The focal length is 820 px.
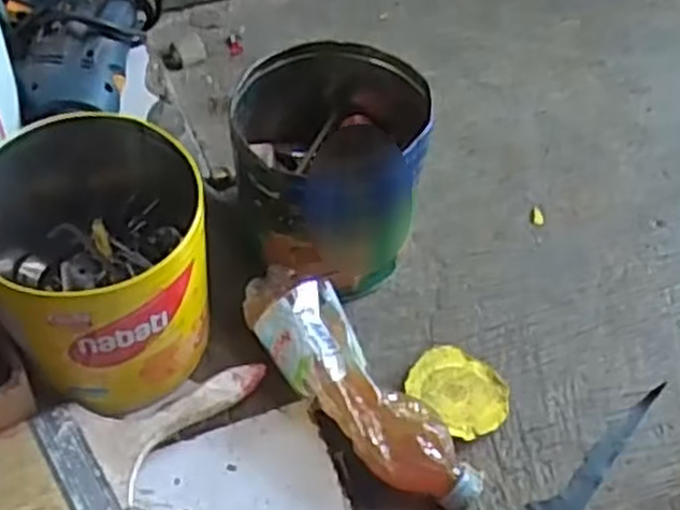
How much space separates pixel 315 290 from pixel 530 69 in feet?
1.28

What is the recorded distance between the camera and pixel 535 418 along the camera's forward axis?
2.083 feet

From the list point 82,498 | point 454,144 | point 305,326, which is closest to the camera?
point 82,498

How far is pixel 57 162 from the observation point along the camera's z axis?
0.60 m

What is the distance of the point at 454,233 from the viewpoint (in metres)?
0.74

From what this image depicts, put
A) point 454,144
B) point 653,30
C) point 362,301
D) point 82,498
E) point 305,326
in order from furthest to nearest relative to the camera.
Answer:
1. point 653,30
2. point 454,144
3. point 362,301
4. point 305,326
5. point 82,498

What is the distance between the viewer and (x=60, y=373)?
21.58 inches

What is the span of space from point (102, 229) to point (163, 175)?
62mm

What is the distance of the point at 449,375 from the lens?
0.65m

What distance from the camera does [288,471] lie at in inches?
22.88

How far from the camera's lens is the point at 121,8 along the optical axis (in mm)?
759

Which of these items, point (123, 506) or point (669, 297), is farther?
point (669, 297)

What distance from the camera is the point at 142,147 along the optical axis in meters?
0.61

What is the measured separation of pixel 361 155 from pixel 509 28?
32.0 centimetres

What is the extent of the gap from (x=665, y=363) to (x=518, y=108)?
11.62 inches

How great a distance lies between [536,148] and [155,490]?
0.47 meters

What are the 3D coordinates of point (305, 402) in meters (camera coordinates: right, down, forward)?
(-0.026, 0.110, 0.609)

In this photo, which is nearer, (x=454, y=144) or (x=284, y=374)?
(x=284, y=374)

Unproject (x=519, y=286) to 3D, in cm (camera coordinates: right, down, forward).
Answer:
(15.5, 2.7, 70.5)

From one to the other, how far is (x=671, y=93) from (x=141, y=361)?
0.61 metres

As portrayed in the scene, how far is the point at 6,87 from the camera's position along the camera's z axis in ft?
2.28

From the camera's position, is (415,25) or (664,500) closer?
(664,500)

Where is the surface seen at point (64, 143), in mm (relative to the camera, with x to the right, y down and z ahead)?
(-203, -82, 603)
